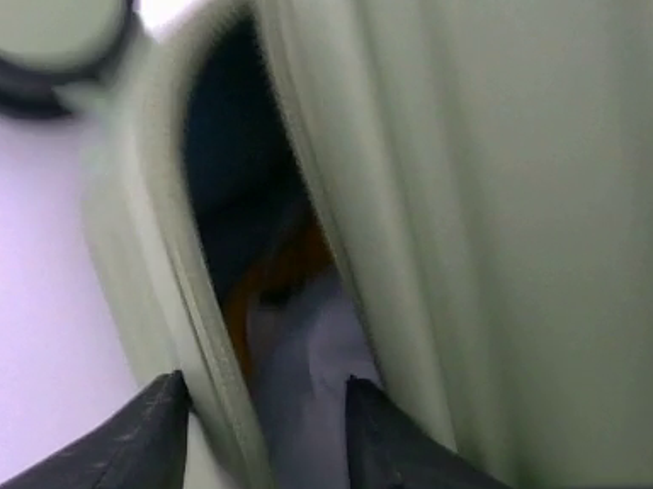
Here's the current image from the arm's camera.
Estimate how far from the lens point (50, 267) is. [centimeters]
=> I'd say 21.3 cm.
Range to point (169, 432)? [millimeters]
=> 114 mm from the camera.
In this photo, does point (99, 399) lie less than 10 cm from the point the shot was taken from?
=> no
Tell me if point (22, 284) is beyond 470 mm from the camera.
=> no
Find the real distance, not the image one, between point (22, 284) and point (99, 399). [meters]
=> The distance is about 0.045 m.
